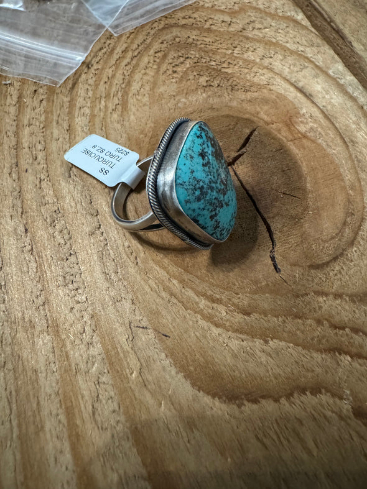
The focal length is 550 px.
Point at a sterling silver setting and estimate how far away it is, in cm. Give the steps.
Location: (163, 192)
Opposite edges: (166, 228), (167, 127)
Span in the image = √((167 - 166)² + (228 - 127)²) = 101 px
True span ≈ 2.2 cm
Depth = focal length · true span / span in the image = 550 · 2.2 / 101 = 12.0 cm
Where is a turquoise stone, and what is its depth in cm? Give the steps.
Location: (206, 183)
Opposite edges: (193, 126), (219, 240)
Span in the image = √((219 - 193)² + (240 - 126)²) = 117 px
True span ≈ 2.5 cm
Depth = focal length · true span / span in the image = 550 · 2.5 / 117 = 11.8 cm
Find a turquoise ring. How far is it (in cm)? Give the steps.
Location: (185, 187)
Opposite edges: (182, 239), (190, 120)
Span in the image = √((190 - 182)² + (239 - 120)²) = 119 px
True span ≈ 2.6 cm
Depth = focal length · true span / span in the image = 550 · 2.6 / 119 = 12.0 cm
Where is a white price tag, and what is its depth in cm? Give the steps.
Location: (106, 161)
Opposite edges: (71, 148), (144, 176)
Span in the image = √((144 - 71)² + (176 - 148)²) = 78 px
True span ≈ 1.9 cm
Depth = focal length · true span / span in the image = 550 · 1.9 / 78 = 13.4 cm
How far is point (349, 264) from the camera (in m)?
0.118
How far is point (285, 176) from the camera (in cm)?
12.8
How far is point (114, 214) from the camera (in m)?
0.130
